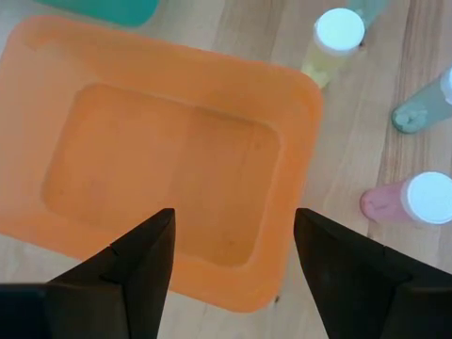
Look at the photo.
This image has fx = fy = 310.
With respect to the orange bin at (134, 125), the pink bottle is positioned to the right in the frame.
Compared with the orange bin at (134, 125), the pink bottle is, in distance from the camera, closer.
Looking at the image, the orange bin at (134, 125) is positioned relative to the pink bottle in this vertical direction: up.
